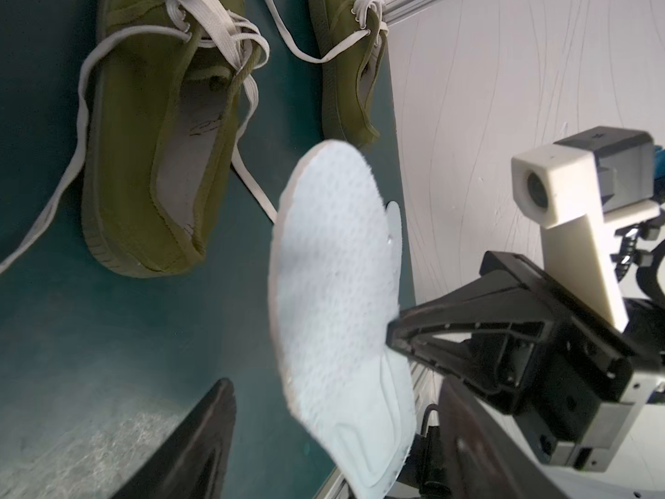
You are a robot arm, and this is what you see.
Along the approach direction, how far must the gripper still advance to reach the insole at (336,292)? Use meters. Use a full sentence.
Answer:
Projected onto the approach axis, the distance from the fingertips to the insole at (336,292) comes to 0.038 meters.
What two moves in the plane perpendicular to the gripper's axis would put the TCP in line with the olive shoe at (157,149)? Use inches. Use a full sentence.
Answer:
The sideways and vertical offset from the gripper's axis to the olive shoe at (157,149) is 4.0 inches left and 1.8 inches up.
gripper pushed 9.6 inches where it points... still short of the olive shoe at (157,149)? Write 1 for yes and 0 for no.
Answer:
0
